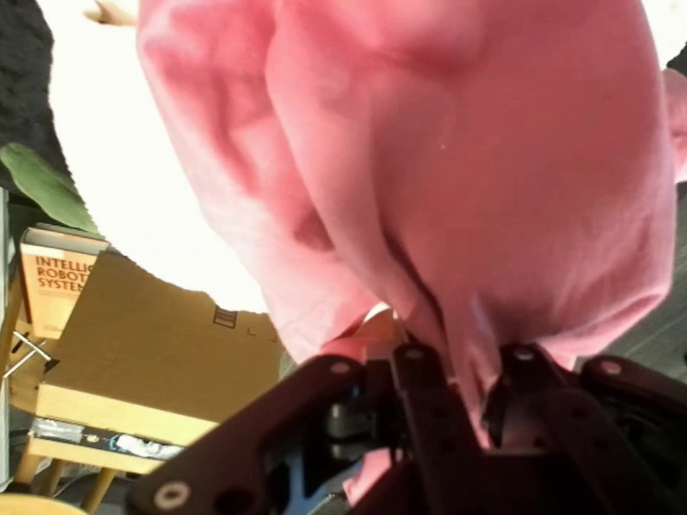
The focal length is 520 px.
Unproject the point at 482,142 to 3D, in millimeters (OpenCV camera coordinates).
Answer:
(38, -32, 144)

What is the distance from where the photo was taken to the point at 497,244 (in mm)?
136

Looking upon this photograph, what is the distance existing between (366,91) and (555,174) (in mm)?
56

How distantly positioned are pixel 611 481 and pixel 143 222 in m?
0.28

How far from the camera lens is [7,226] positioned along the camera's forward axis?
1373 mm

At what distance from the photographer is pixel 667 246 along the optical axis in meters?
0.14

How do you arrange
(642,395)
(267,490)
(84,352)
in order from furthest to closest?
(84,352) > (642,395) > (267,490)

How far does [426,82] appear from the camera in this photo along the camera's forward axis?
146mm

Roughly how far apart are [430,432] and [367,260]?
0.190 feet

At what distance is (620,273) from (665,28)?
0.789 ft

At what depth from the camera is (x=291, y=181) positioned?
0.15 meters

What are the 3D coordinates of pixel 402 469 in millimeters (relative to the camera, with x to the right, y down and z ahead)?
(10, 37, 90)

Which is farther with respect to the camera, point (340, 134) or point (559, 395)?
point (340, 134)

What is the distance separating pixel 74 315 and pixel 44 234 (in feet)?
0.66

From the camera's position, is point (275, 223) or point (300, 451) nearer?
point (300, 451)

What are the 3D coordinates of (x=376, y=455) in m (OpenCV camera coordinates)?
(0.008, 0.047, 0.125)

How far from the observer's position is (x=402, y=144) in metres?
0.14

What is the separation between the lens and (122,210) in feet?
0.98

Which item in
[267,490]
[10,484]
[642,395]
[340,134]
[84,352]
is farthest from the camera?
[10,484]

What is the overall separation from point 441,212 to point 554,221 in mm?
29

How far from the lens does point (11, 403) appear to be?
176.0 centimetres

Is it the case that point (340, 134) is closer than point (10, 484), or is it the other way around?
point (340, 134)

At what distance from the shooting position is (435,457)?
0.277 ft
